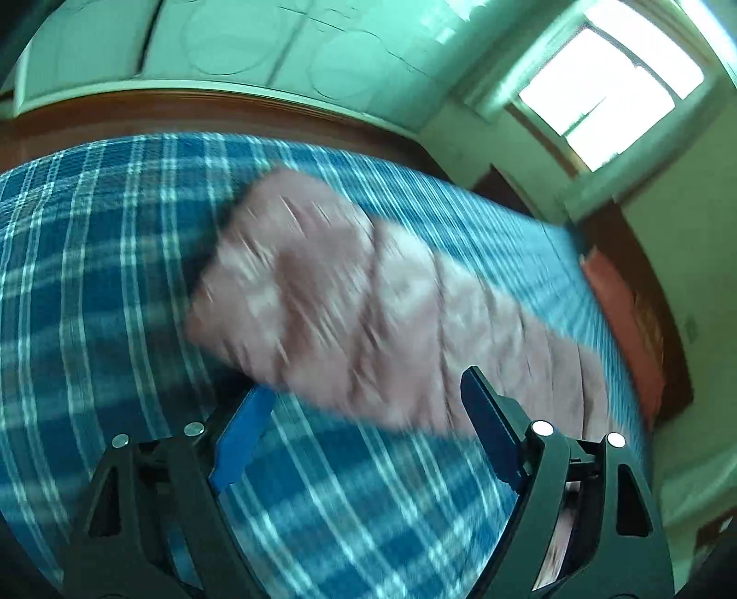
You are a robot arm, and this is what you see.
- depth at point (559,100) (metres): 1.42
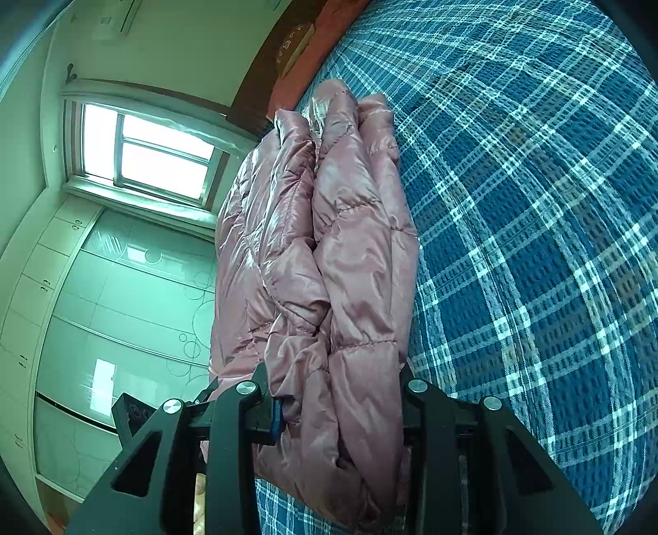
- depth at point (142,376) (metres): 1.62
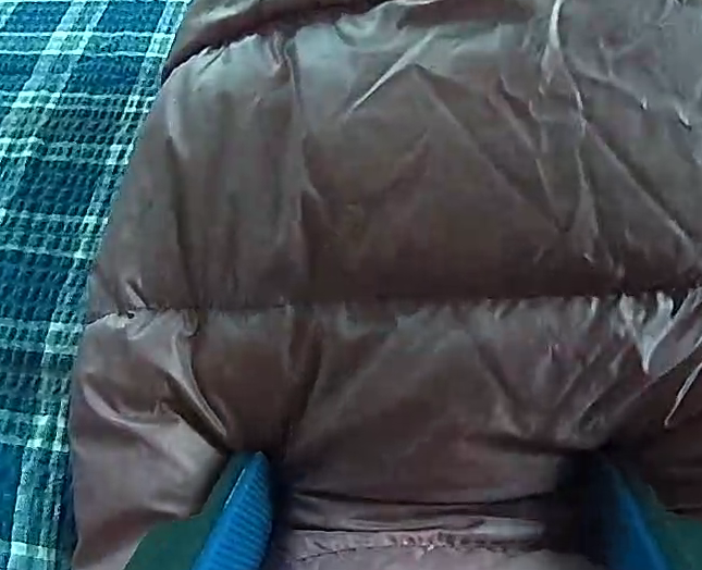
- depth at point (626,29) (metres): 0.10
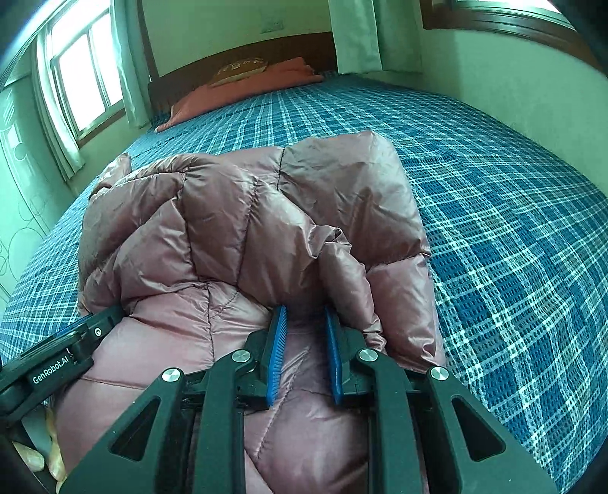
- depth at point (481,331) (metres): 0.11
